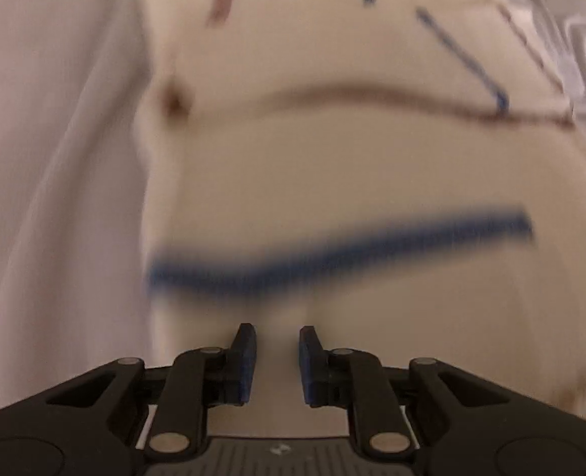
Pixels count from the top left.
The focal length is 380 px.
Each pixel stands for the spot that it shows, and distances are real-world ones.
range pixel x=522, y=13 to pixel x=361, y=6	26.4 cm.
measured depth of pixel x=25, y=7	22.2 cm.
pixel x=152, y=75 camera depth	21.9 cm.
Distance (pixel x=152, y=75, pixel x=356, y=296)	18.5 cm.
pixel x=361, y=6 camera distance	30.1 cm.
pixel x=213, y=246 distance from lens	17.1 cm.
